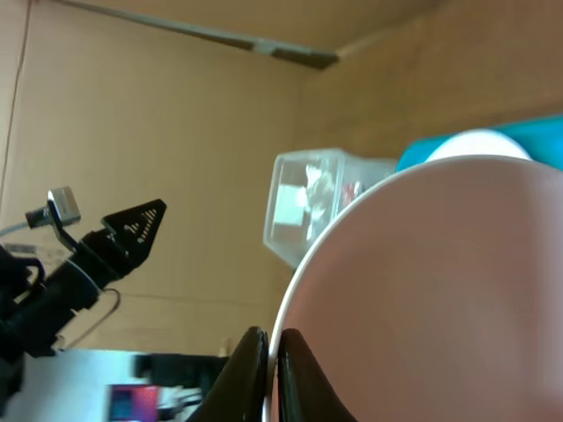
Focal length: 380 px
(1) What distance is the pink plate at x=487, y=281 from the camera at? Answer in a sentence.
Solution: I'd say 130 mm.
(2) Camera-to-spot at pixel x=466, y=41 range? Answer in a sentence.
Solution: The camera is 451 mm from the spot at pixel x=466, y=41.
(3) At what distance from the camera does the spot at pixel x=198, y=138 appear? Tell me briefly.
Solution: Around 972 mm.
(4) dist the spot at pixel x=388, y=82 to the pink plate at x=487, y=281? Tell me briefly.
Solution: Around 535 mm.
